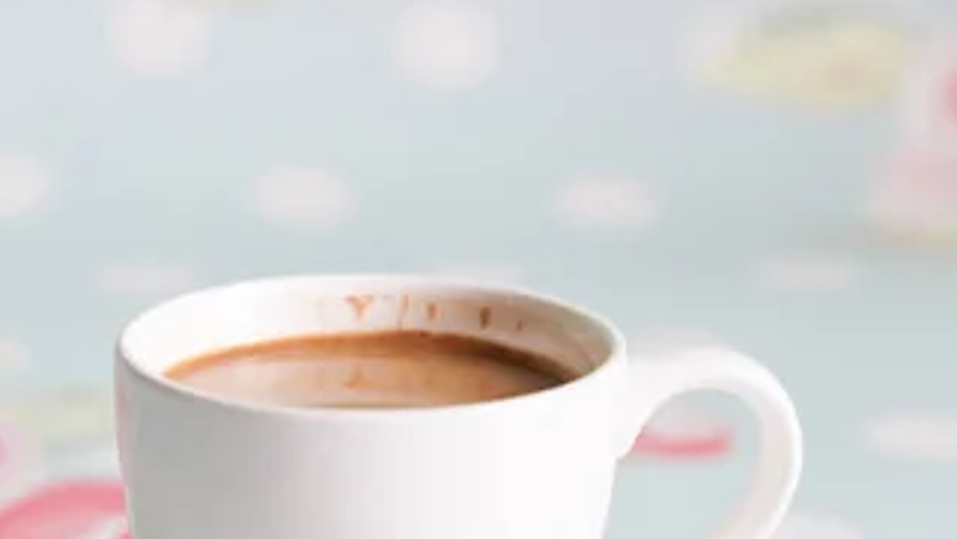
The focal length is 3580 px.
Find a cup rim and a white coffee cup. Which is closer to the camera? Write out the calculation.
Cup rim: at (380, 284), depth ≈ 62.8 cm
White coffee cup: at (403, 528), depth ≈ 56.5 cm
Comparison: 56.5 < 62.8
Closer: white coffee cup
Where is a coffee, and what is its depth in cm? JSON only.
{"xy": [371, 370], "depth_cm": 61.7}
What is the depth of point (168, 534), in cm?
58.7
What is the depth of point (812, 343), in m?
0.893
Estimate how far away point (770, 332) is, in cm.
90.7
